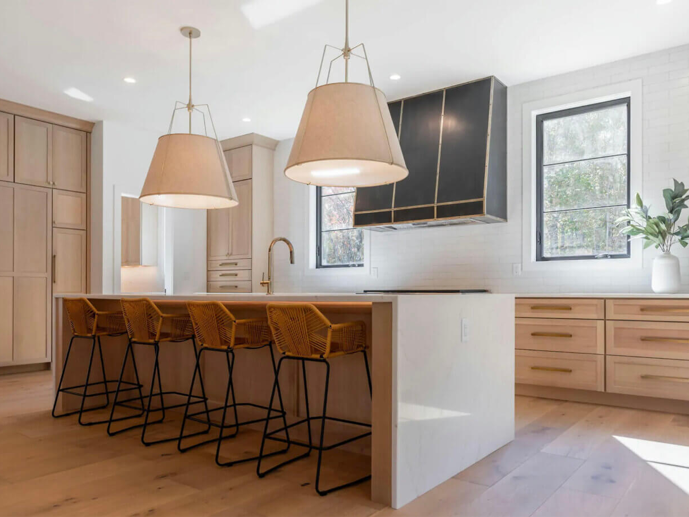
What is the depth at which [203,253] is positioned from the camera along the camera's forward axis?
282 inches

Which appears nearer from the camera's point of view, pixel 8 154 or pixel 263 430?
pixel 263 430

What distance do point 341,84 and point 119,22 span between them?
230 cm

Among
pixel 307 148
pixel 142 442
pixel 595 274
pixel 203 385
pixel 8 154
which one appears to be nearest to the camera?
pixel 307 148

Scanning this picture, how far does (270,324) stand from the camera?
2.54 meters

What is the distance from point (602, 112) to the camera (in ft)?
15.4

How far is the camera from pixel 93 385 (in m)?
4.06

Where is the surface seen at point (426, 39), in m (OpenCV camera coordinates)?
(0.62, -1.66, 4.18)

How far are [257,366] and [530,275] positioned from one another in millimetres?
2692

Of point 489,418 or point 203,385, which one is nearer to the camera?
point 489,418

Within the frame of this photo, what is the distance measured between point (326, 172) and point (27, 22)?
9.02 feet

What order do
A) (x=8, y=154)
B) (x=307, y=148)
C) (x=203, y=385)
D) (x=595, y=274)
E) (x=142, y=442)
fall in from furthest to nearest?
(x=8, y=154)
(x=595, y=274)
(x=203, y=385)
(x=142, y=442)
(x=307, y=148)

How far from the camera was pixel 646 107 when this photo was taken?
4.36m

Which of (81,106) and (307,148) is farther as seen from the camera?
(81,106)

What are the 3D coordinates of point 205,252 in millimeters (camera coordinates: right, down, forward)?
(-1807, -81, 7161)

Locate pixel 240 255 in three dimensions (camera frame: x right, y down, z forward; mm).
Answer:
(-1265, -41, 6738)

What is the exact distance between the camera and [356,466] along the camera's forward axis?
262 cm

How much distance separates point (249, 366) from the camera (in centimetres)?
334

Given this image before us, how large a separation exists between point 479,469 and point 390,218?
3035mm

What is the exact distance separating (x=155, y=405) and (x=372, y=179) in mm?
2280

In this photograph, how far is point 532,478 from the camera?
8.00ft

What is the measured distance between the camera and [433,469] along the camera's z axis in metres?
2.36

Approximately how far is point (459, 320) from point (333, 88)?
1.22 metres
